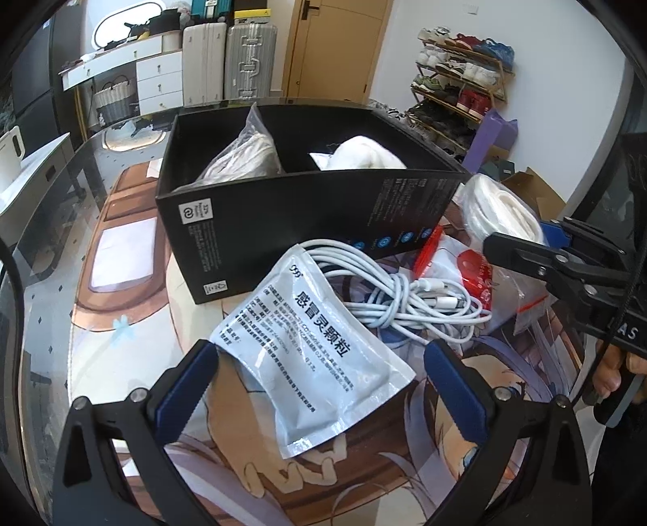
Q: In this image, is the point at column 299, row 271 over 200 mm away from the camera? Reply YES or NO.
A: NO.
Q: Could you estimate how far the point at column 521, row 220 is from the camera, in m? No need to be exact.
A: Approx. 0.12 m.
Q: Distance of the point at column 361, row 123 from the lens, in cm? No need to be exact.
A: Approx. 20 cm.
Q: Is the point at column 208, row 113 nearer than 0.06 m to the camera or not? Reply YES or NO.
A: NO.
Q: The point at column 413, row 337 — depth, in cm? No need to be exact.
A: Approx. 12 cm.
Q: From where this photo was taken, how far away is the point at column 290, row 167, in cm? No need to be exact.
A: Approx. 21 cm.
